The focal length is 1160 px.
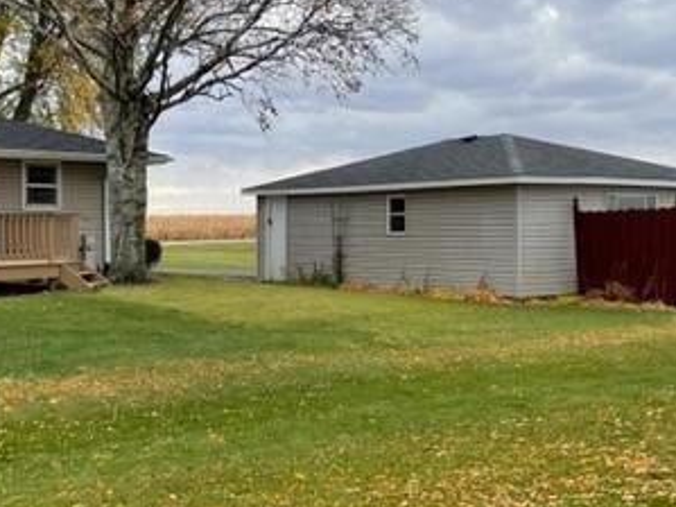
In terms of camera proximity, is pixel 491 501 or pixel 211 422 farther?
pixel 211 422

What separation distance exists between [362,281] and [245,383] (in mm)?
15275

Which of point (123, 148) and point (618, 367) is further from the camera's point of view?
point (123, 148)

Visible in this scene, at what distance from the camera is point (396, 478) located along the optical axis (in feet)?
23.7

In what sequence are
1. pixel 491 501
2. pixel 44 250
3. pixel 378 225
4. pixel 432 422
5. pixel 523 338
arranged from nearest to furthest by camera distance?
1. pixel 491 501
2. pixel 432 422
3. pixel 523 338
4. pixel 44 250
5. pixel 378 225

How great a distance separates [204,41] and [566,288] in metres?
9.00

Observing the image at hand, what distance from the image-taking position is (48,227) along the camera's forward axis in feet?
72.6

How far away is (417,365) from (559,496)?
616 centimetres

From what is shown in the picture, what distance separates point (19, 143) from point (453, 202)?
30.1ft

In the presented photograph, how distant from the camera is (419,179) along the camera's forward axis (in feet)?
81.4

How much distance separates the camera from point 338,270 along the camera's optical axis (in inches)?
1078

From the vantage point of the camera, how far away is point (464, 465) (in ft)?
24.9

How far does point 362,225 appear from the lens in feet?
87.5

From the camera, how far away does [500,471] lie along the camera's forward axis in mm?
7353

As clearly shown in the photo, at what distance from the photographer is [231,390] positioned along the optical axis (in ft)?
36.0

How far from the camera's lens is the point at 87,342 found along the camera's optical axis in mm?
14636

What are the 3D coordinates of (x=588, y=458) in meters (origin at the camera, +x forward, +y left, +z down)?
(7.73, -1.64, 1.33)

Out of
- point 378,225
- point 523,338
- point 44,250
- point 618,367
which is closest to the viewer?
point 618,367

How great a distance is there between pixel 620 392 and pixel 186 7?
1520 cm

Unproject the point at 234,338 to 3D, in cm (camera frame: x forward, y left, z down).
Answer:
(1541, 138, 112)

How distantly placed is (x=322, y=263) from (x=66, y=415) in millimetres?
18229

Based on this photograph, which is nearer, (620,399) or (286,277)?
(620,399)

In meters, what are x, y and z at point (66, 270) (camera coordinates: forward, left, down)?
(22.47, 5.29, 0.33)
